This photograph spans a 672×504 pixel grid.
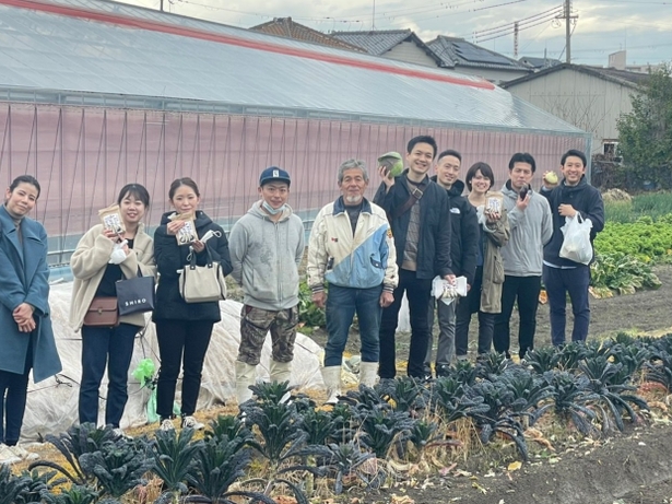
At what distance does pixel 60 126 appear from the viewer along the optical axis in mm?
10554

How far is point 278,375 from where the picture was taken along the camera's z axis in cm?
658

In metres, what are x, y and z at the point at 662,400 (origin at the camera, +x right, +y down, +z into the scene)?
(2.13, 0.97, 6.73)

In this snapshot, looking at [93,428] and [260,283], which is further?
[260,283]

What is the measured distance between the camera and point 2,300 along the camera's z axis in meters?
5.47

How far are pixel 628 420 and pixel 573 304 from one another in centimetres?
239

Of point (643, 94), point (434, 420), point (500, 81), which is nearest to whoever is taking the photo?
point (434, 420)

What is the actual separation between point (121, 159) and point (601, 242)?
319 inches

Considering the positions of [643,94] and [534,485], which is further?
[643,94]

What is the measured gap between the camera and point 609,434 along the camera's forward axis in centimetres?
594

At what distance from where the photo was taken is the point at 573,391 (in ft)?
19.6

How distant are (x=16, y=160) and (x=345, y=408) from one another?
5.96 m

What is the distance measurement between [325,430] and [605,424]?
1899mm

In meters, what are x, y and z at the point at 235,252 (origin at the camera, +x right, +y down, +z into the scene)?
(-0.62, 0.00, 6.34)

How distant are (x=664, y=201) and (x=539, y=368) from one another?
58.1 feet

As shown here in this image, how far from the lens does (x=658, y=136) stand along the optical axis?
106ft

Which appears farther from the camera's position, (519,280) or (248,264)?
(519,280)

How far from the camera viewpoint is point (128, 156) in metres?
11.4

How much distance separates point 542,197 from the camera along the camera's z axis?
8.16 metres

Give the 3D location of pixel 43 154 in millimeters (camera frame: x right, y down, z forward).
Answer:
(-2945, -978, 10310)

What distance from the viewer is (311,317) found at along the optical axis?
10162 mm

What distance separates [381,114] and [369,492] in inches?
516

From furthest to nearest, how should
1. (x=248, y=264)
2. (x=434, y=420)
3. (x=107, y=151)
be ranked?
1. (x=107, y=151)
2. (x=248, y=264)
3. (x=434, y=420)
